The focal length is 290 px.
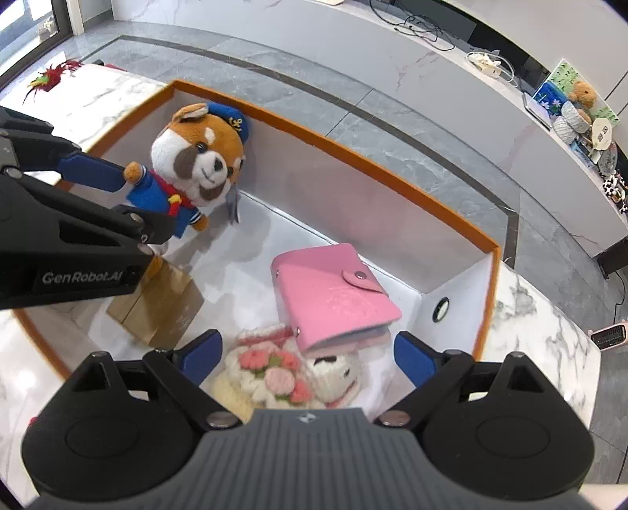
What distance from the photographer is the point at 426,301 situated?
0.263 meters

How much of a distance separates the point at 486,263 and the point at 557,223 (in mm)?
1347

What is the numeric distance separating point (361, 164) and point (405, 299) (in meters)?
0.146

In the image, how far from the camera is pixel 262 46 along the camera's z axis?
3.667 ft

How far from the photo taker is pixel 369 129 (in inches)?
38.27

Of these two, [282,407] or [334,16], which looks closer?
[282,407]

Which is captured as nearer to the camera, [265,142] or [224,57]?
[265,142]

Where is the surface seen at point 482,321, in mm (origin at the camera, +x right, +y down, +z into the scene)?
(110, 36, 161)

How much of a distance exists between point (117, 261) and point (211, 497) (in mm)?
83

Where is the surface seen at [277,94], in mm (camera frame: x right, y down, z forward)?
(-122, -639, 973)

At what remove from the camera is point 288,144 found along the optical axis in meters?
0.206

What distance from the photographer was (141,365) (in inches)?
3.13

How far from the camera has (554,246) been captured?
3.108ft

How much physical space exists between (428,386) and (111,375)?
0.292 ft

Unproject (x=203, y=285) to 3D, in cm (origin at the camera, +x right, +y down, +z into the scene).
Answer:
(-9.6, 1.9, 25.1)

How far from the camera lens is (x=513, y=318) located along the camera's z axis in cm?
29.6

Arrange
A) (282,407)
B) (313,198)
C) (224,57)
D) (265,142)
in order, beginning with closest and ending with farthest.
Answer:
(282,407), (265,142), (313,198), (224,57)

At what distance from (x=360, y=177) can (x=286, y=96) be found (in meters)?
0.968

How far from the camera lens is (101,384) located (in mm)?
69

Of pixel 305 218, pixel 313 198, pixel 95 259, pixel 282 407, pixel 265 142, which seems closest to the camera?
pixel 95 259

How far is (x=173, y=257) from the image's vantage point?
25.5cm

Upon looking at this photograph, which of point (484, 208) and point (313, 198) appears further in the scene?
point (484, 208)

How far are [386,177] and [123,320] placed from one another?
0.679 feet
